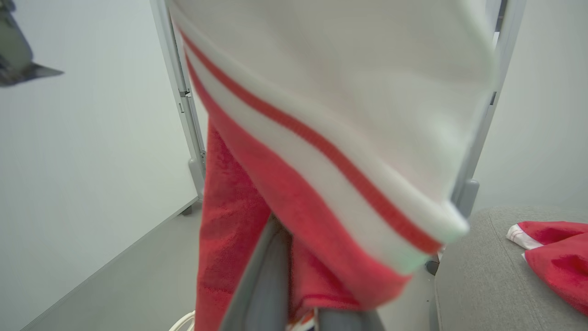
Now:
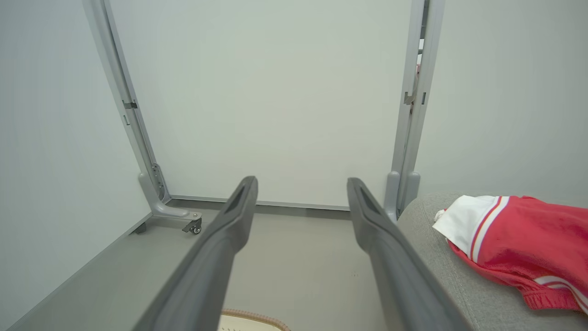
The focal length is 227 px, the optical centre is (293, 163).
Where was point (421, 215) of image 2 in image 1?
[489, 230]
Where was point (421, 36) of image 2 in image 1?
[497, 28]
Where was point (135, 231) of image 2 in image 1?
[182, 213]
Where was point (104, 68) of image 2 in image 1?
[165, 58]
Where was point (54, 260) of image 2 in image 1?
[112, 233]
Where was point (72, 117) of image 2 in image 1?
[135, 103]
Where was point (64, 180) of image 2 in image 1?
[125, 161]
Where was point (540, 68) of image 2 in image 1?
out of view
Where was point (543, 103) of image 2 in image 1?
out of view
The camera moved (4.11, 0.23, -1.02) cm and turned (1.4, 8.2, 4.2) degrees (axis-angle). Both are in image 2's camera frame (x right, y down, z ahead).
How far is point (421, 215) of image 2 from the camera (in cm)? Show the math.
Same point in image 1: (489, 230)
Lens distortion: too large to triangulate
Depth by eye: about 42.7 cm
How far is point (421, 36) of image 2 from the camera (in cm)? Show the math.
Same point in image 1: (497, 28)
Lens distortion: too large to triangulate
Depth by eye: about 62.6 cm
